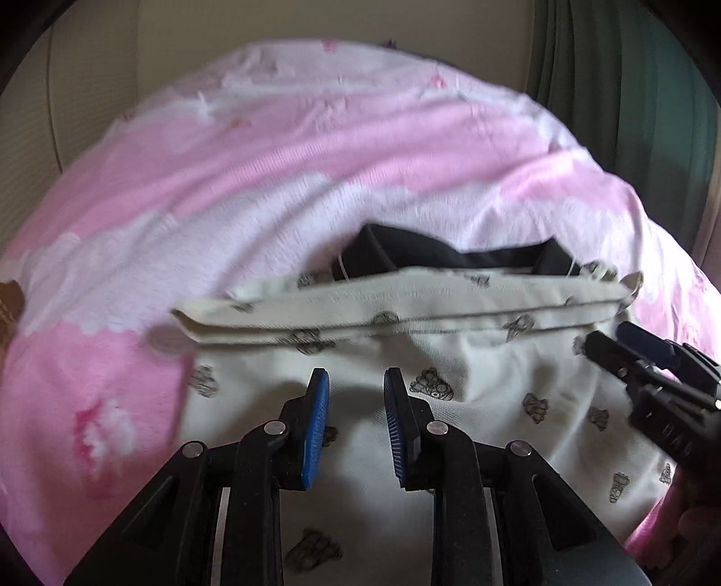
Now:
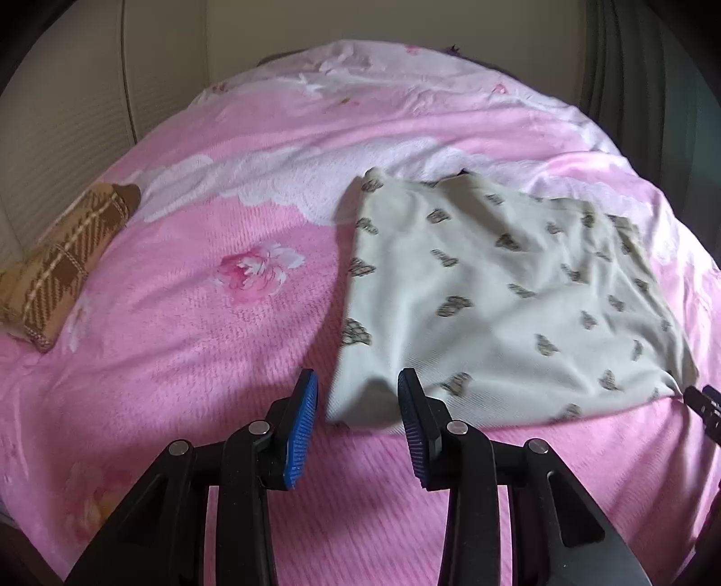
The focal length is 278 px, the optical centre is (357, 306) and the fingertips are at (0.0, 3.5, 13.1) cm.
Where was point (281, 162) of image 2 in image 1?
[135, 244]
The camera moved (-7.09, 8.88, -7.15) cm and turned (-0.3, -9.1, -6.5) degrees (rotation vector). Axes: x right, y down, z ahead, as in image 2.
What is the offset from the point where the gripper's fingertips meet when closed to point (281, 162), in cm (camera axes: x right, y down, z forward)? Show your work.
Same point in image 1: (135, 244)
Lens distortion: too large to triangulate
Depth by eye ~ 27.2 cm
Right of the camera ~ -8.4 cm
Down from the camera ~ -16.0 cm
From the fingertips = (right, down, depth) - fingertips = (-8.4, -16.0, 27.2) - (0.0, 3.5, 13.1) = (-8.4, -19.5, 14.1) cm
Would closing now pinch that exact spot? no
